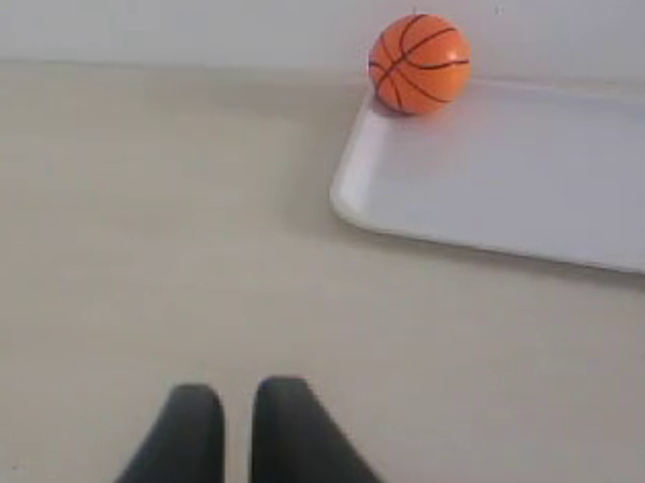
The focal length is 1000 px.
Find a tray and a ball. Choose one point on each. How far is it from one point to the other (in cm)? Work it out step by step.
Tray: pixel (611, 185), depth ≈ 55.5 cm
Ball: pixel (420, 64), depth ≈ 59.6 cm
Difference in the image plane ≈ 12.1 cm
Depth difference = 59.6 - 55.5 = 4.1 cm
Distance = √(difference in the image plane² + depth difference²) = √(12.1² + 4.1²) = 12.8 cm
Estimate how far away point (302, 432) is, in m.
0.101
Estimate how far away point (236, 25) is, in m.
0.664
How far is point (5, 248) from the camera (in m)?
0.497
